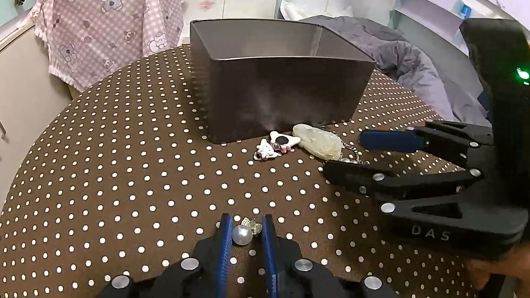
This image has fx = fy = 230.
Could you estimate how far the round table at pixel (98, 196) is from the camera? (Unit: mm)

126

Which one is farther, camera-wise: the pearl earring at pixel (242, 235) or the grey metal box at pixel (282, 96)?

grey metal box

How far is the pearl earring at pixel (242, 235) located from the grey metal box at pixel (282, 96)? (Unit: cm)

9.6

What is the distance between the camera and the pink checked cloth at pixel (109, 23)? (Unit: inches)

23.0

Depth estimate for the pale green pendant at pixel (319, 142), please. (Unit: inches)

6.6

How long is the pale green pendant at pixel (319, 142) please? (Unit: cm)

4.0

